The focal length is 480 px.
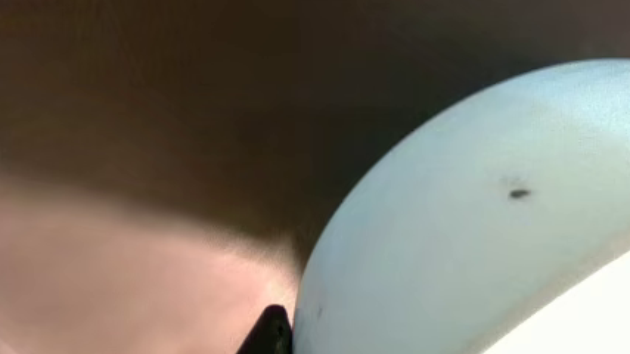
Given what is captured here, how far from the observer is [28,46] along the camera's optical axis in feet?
0.259

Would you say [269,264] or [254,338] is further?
[269,264]

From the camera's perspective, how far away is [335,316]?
68 mm

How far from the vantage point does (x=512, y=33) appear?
3.47 inches

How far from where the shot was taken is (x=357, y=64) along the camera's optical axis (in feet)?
0.288

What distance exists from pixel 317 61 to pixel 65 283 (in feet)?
0.245

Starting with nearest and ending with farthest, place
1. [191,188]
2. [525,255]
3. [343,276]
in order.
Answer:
1. [525,255]
2. [343,276]
3. [191,188]

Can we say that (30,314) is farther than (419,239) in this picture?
Yes

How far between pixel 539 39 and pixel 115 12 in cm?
7.6

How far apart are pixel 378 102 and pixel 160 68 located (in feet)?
0.134

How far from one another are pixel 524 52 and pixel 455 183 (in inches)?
1.48

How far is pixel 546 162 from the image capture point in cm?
6.1

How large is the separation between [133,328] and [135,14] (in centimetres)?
7.4

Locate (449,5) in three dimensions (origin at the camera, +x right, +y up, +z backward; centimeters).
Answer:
(2.4, 3.0, -8.4)

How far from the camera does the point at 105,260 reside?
10.4 centimetres

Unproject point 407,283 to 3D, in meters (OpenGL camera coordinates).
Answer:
(0.012, -0.013, -0.061)

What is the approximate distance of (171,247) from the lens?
0.104m

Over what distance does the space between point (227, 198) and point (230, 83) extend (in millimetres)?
25

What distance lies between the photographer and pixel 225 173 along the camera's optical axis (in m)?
0.096

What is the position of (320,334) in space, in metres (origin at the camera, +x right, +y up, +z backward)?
(0.001, -0.022, -0.069)

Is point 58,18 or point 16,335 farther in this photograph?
point 16,335

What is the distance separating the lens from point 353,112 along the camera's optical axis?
3.64 inches

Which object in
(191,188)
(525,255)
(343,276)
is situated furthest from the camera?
(191,188)
